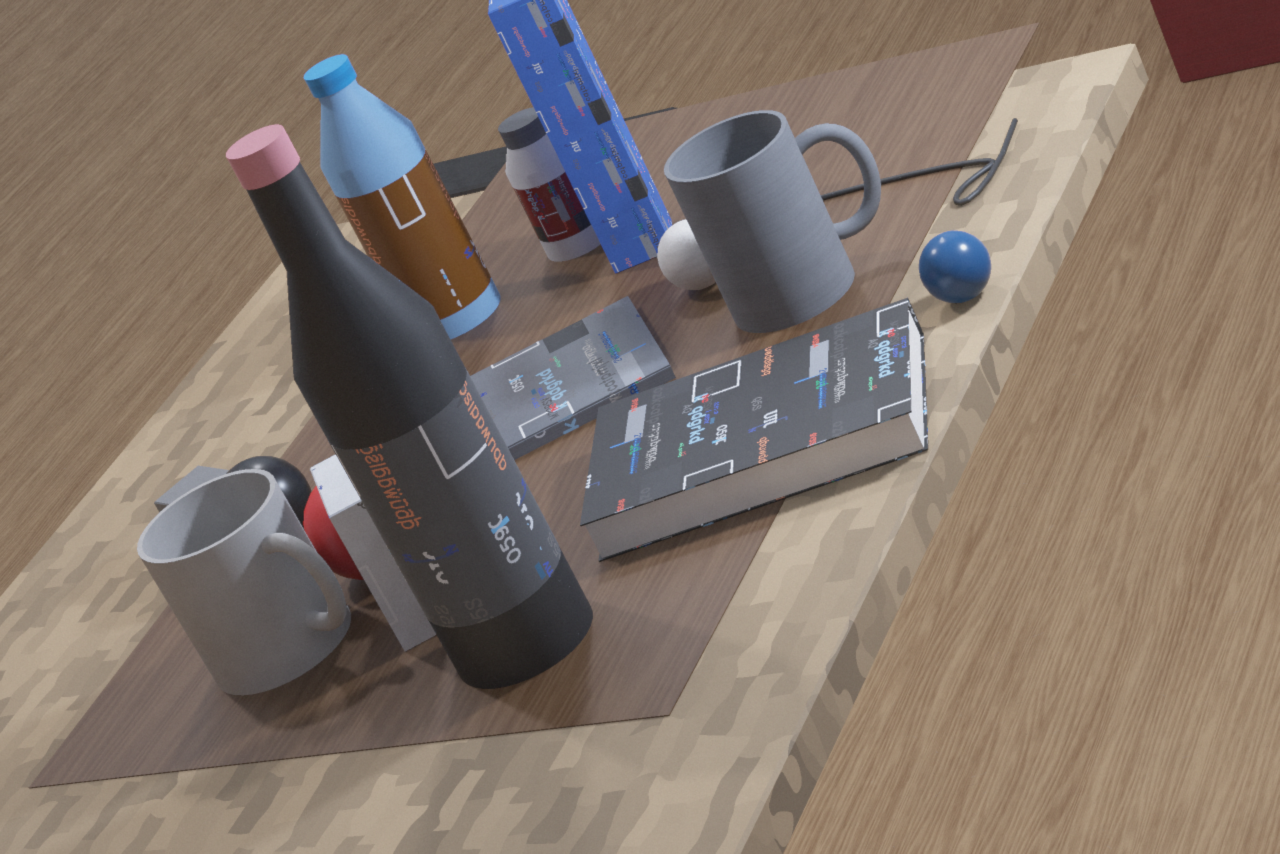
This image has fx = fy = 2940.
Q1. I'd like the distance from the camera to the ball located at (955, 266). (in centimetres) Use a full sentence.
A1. The camera is separated from the ball located at (955, 266) by 159 cm.

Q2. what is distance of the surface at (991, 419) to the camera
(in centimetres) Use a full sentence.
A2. As far as I can tell, the surface at (991, 419) is 336 cm from the camera.

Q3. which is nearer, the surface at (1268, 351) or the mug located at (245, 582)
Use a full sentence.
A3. Looking at the surface at (1268, 351) and the mug located at (245, 582), the camera sits closer to the mug located at (245, 582).

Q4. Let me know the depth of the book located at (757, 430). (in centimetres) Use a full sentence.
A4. The z-distance from the camera to the book located at (757, 430) is 154 cm.

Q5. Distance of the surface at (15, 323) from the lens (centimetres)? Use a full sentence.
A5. Measured from the camera, the surface at (15, 323) is 506 cm away.

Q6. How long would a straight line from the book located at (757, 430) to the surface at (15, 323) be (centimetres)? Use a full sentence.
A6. Taking depth into account, the book located at (757, 430) and the surface at (15, 323) are 371 cm apart.

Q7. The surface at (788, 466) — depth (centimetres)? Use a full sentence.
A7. Seen from the camera, the surface at (788, 466) lies at a depth of 151 cm.

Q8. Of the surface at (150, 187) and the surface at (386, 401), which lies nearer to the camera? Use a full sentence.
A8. In the depth comparison of the surface at (150, 187) and the surface at (386, 401), the closer one is the surface at (386, 401).

